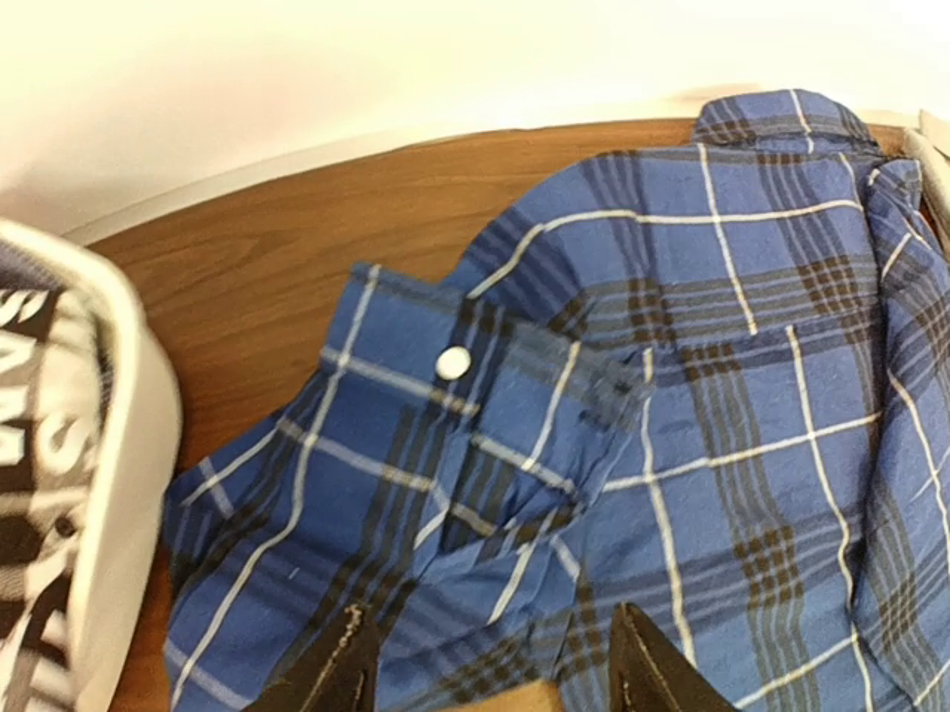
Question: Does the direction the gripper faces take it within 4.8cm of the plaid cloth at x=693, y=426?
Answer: no

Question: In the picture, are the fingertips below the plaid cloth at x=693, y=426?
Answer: yes

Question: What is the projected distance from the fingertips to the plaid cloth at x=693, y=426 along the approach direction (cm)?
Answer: 14cm

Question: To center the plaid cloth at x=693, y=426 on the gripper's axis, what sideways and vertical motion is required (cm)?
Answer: 10cm to the right and 3cm down

